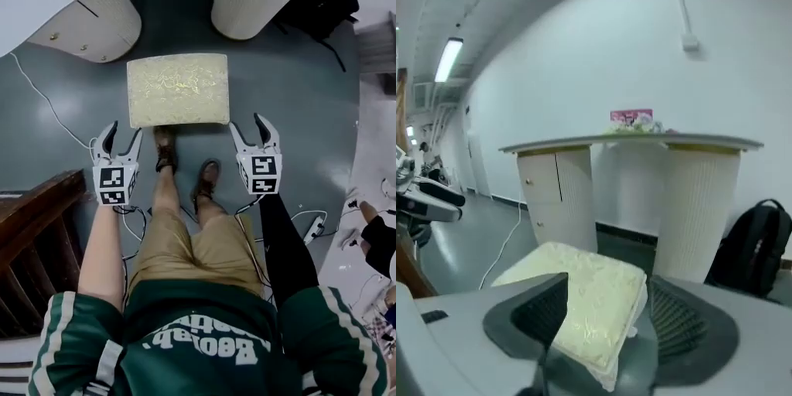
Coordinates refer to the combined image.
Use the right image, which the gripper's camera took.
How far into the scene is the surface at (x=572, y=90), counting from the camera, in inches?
I'd estimate 39.2 in.
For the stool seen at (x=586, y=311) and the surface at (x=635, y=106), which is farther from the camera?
The surface at (x=635, y=106) is the more distant one.
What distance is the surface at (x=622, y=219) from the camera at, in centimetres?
About 111.0 cm.
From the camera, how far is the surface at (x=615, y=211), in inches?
The surface at (x=615, y=211) sits about 44.2 in away.
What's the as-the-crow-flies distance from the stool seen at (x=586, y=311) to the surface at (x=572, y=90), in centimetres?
About 128.5 cm apart.
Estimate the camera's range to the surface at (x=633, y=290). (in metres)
Close to 0.315 m.
